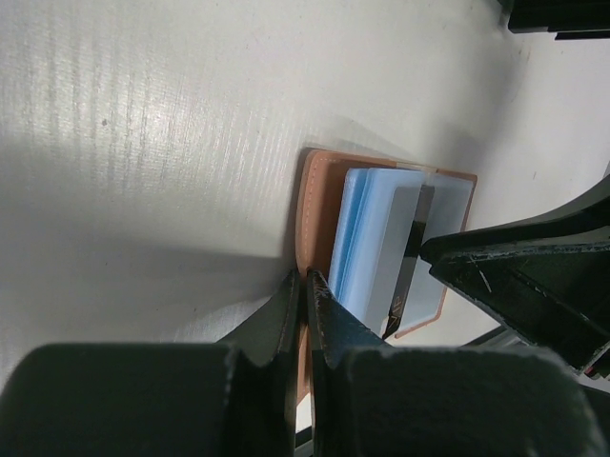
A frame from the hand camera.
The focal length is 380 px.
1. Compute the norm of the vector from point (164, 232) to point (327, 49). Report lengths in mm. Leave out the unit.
80
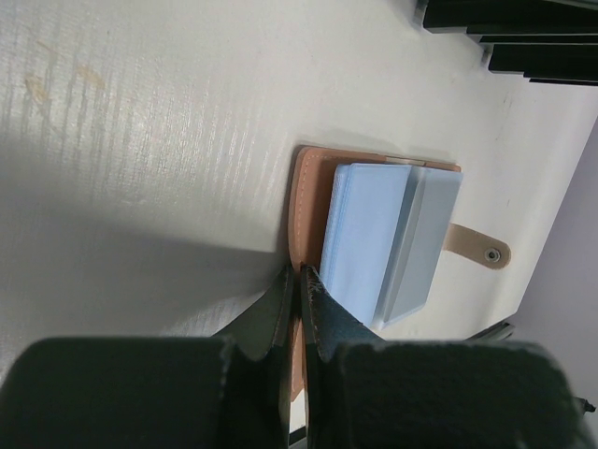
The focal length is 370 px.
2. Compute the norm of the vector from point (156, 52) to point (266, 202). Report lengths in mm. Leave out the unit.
57
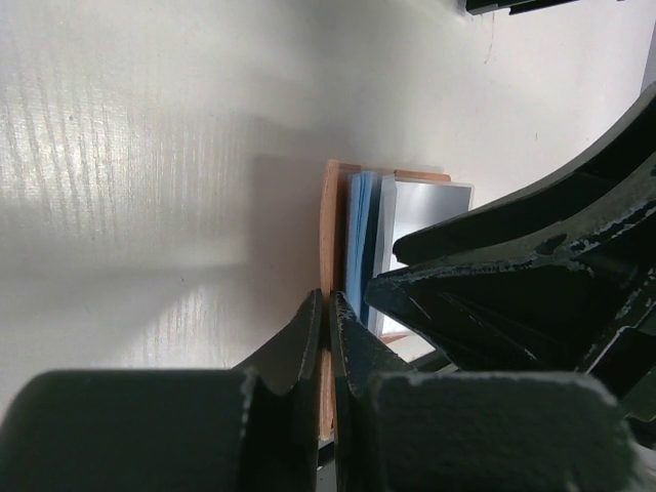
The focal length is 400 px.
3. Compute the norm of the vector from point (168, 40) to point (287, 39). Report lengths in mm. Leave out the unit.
50
